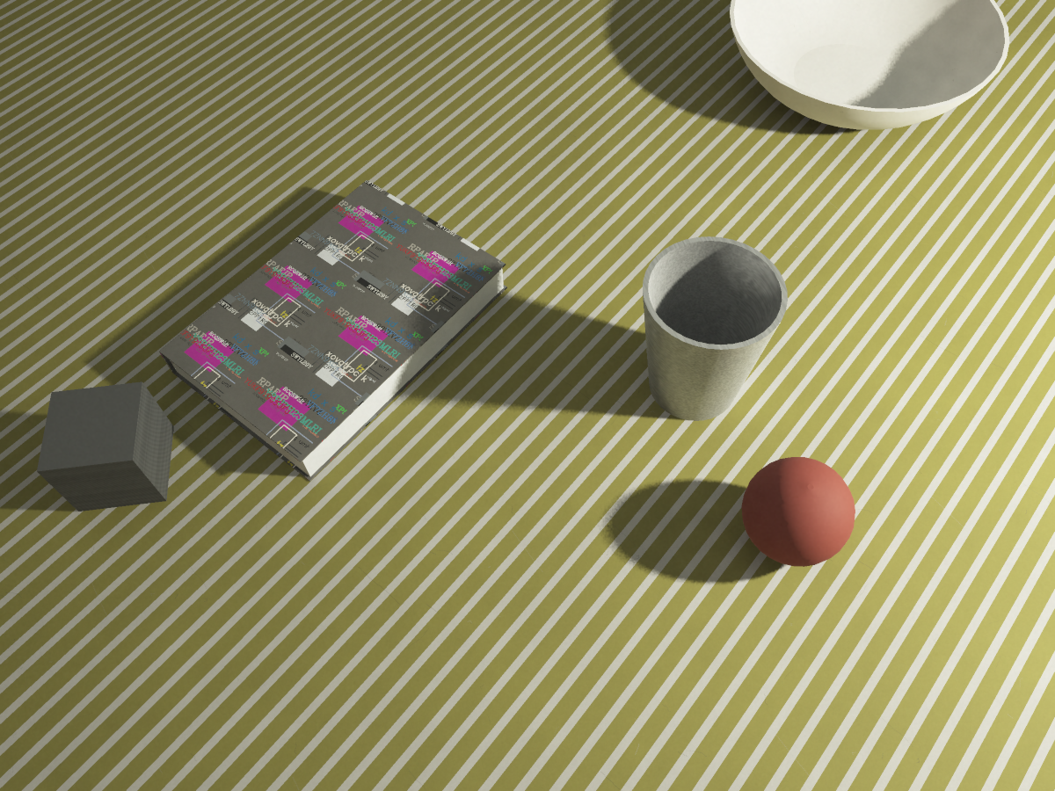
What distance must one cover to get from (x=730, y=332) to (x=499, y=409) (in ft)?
0.472

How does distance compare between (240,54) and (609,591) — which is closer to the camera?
(609,591)

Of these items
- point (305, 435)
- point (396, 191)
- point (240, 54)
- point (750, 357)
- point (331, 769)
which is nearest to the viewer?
point (331, 769)

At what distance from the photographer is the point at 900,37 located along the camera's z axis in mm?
704

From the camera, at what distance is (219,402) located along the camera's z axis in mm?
547

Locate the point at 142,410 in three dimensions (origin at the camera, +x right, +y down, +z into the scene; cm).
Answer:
(-21.1, 0.8, 49.9)

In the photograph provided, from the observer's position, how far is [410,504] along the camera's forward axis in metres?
0.514

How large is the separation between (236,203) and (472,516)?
0.980ft

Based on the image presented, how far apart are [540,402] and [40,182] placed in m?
0.407

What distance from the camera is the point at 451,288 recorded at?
0.566 m

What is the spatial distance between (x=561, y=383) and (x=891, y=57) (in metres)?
0.391

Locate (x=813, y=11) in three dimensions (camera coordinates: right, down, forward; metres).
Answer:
(0.225, -0.301, 0.715)

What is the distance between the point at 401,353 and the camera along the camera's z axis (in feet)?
1.772

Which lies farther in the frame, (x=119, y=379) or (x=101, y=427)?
(x=119, y=379)

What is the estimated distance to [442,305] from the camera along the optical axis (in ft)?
1.833

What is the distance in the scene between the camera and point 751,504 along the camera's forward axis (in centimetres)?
46.6

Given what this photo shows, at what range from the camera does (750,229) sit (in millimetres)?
617
